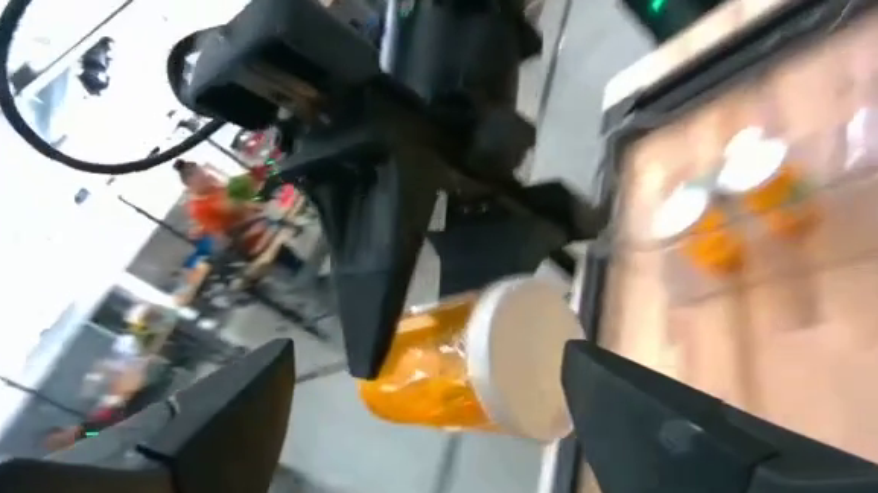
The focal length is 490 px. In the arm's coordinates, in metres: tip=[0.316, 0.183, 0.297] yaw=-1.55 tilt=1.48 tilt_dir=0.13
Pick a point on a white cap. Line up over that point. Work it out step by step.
White cap: at (528, 362)
Where the gripper would land: below the image
Gap right in the image ≈ 0.005 m
Gap up in the image ≈ 0.020 m
Image right, in the arm's axes = (cos(yaw), sin(yaw)) = (cos(-1.55), sin(-1.55)) = (0.021, -1.000)
Image up, in the arm's axes = (-sin(yaw), cos(yaw)) = (1.000, 0.021)
Move = gap right · image right + gap up · image up = 0.005 · (0.021, -1.000) + 0.020 · (1.000, 0.021) = (0.020, -0.005) m
Target = tip + move = (0.316, 0.183) + (0.020, -0.005) = (0.336, 0.178) m
Length of the move = √(0.020² + (-0.005)²) = 0.021 m
Lined up to begin with (within 0.02 m)? 0.021 ≥ 0.02, so no
